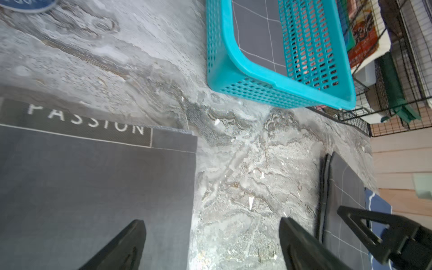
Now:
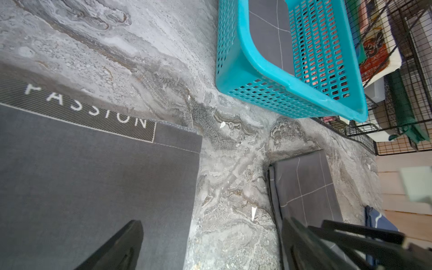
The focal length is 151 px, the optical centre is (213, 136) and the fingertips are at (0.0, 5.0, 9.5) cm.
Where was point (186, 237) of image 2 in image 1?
[189, 229]
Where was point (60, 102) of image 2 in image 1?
[61, 118]
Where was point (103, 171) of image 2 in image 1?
[107, 178]
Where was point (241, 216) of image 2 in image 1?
[240, 206]
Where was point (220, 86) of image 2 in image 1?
[212, 85]
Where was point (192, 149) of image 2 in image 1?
[188, 149]
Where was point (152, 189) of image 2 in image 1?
[154, 189]
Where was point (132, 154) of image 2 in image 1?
[132, 159]
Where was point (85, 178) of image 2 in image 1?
[91, 185]
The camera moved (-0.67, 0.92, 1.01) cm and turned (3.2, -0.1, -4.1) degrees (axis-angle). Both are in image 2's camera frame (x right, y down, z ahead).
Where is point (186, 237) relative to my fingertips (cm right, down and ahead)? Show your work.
Match in image 1: (189, 229)
Lens distortion: small
With the camera's turn undone = (189, 229) rotated by (-3.2, 0.1, 4.1) degrees = (181, 239)
Parallax in x = 181 − 186 = -5 px, too small to triangulate
Depth by eye ≈ 15.4 cm
Right of the camera ≈ -2.7 cm
Down from the camera ≈ 9.6 cm
Offset = (right, down, depth) − fingertips = (-2.7, 9.6, 15.4) − (0.0, 5.0, 9.5) = (-2.7, 4.6, 5.9) cm
If I closed now, would that point be between the fingertips? no
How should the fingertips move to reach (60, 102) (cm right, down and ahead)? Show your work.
Match in image 1: (61, 118)
Lens distortion: small, but non-square pixels can throw off triangulation
Depth by eye ≈ 12.5 cm
Right of the camera = (x − centre x) × depth / focal length = (60 − 213) × 12.5 / 151 = -12.7 cm
Down from the camera = (y − centre y) × depth / focal length = (102 − 136) × 12.5 / 151 = -2.8 cm
Offset = (right, down, depth) − fingertips = (-12.7, -2.8, 12.5) − (0.0, 5.0, 9.5) = (-12.7, -7.8, 3.0) cm
If I closed now, would that point be between the fingertips? no
